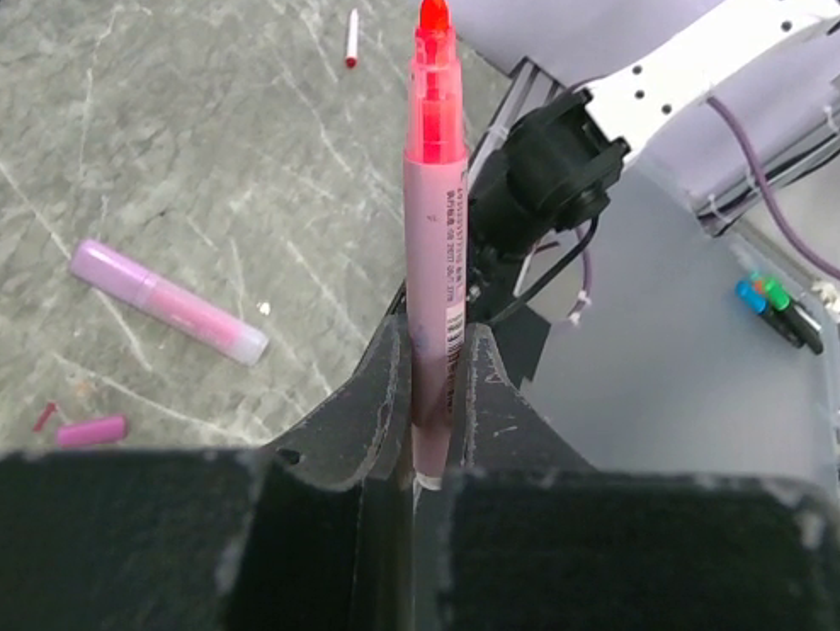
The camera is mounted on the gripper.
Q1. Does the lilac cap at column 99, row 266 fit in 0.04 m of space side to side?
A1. yes

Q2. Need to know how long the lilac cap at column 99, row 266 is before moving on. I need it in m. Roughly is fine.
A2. 0.04 m

